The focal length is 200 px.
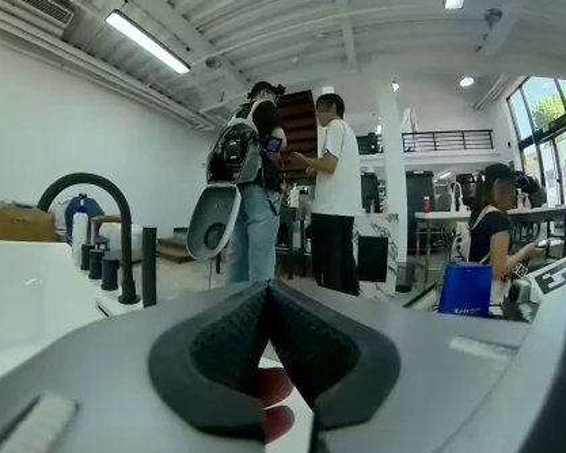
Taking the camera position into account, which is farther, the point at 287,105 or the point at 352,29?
the point at 287,105

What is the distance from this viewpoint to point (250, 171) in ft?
3.669

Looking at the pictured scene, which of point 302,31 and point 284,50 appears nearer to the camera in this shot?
point 302,31

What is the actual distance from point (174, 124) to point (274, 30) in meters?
2.680

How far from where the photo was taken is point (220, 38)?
1737 mm

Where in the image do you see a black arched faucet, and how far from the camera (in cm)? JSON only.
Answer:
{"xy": [126, 240], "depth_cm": 41.9}

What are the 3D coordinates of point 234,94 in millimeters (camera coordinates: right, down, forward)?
(-814, -2177, 2863)

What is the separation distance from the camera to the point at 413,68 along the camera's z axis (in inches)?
73.05

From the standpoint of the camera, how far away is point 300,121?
3330mm

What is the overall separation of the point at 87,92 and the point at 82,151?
861 mm

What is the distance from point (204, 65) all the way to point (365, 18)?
225.8cm

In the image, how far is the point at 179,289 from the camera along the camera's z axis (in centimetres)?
197.5

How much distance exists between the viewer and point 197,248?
1.154 m

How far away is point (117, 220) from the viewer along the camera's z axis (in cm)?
137.6

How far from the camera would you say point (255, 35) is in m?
1.731

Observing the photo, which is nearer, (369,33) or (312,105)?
(369,33)

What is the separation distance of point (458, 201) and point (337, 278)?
186.4 centimetres

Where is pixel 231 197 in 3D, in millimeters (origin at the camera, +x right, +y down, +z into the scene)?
(-299, -164, 1156)

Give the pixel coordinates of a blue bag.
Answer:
[467,288]
